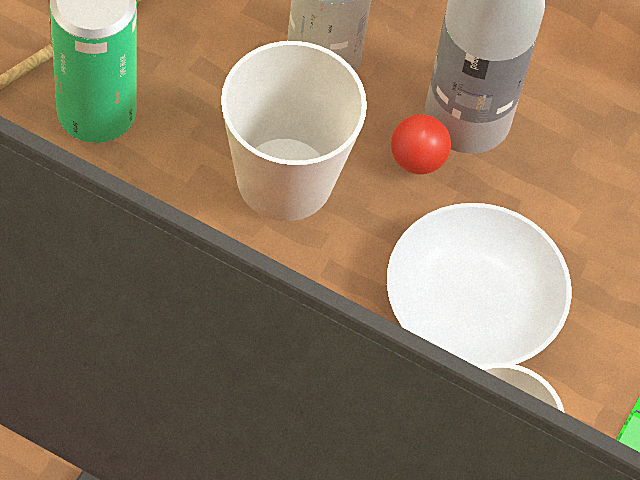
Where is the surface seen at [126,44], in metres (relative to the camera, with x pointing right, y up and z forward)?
(-0.121, 0.122, 1.361)

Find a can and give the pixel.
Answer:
(94, 67)

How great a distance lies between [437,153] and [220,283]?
505mm

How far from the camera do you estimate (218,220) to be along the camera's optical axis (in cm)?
143.1

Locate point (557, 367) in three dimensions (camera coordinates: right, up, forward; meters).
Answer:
(0.152, -0.082, 1.399)

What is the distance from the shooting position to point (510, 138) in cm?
147.7

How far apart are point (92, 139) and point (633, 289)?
369mm

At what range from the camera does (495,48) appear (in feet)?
4.449

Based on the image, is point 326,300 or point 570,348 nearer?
point 326,300

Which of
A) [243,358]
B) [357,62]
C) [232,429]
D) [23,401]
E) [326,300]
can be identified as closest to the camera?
[326,300]

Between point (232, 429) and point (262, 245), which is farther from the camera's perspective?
point (262, 245)

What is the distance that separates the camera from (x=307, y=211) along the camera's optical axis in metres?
1.427

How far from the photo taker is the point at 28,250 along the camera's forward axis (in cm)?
102.4

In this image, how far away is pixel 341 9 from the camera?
4.616 feet

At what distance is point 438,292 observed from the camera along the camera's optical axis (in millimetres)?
1414

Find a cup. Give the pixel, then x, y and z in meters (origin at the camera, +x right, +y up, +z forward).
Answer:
(292, 124), at (-0.018, 0.077, 1.447)

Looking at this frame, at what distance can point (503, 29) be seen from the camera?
4.404ft

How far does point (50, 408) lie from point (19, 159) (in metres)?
0.263

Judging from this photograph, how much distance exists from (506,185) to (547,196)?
2.8 cm
